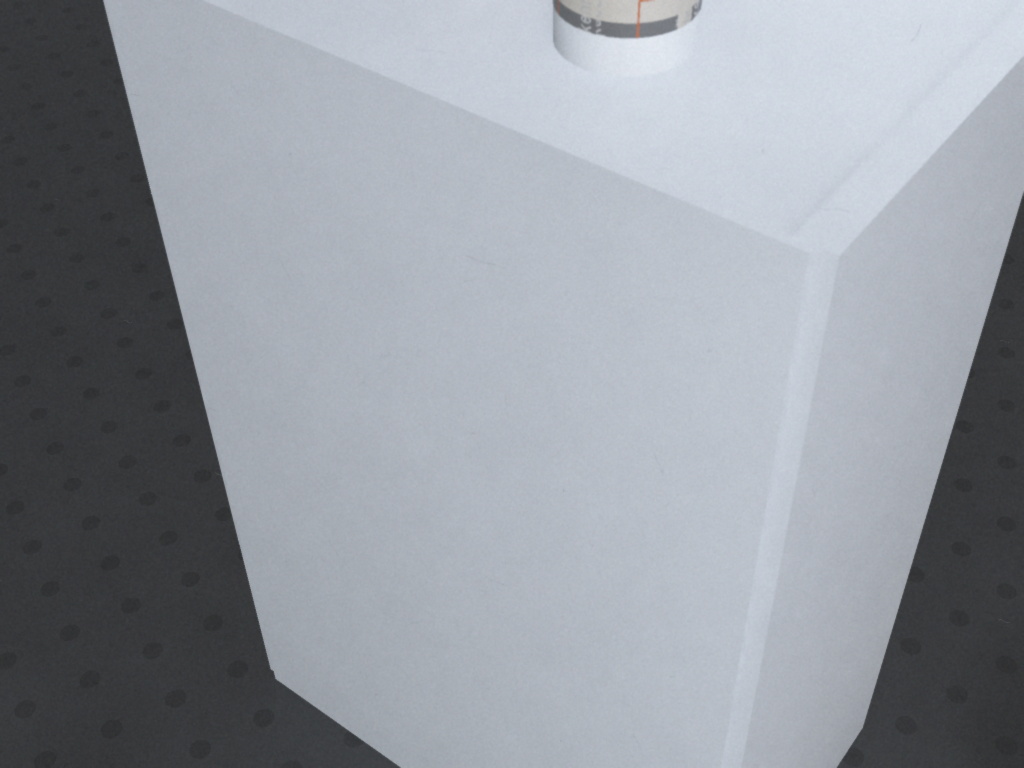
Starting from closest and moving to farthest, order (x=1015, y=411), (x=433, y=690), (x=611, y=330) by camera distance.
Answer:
(x=611, y=330), (x=433, y=690), (x=1015, y=411)

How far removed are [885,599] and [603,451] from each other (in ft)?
0.915

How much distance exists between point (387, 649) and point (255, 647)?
193mm

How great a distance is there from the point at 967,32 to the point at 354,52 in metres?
0.221

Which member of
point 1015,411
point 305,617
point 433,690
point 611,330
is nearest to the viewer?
point 611,330

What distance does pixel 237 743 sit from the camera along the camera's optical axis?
875 millimetres

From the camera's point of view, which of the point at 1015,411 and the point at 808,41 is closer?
the point at 808,41

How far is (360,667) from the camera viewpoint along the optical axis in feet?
2.648

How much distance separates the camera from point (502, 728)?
0.734 meters

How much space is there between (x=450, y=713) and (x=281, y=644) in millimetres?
152

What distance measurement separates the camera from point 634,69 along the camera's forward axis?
0.475 m

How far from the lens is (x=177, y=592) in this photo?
962 mm

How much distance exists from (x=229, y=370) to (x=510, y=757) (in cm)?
26.1

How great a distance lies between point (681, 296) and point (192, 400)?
28.31 inches

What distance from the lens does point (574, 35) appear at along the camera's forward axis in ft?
1.559

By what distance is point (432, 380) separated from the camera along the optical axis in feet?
1.890

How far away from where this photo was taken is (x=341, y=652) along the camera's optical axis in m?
0.812

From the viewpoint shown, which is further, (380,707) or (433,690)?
(380,707)

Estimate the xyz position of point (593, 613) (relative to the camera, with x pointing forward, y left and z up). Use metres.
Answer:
(0.605, -0.036, -0.101)

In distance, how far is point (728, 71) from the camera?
479 mm

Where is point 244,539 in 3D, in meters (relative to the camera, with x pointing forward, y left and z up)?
(0.804, 0.157, -0.091)

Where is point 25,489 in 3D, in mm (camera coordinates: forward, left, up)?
(1033, 367, -80)
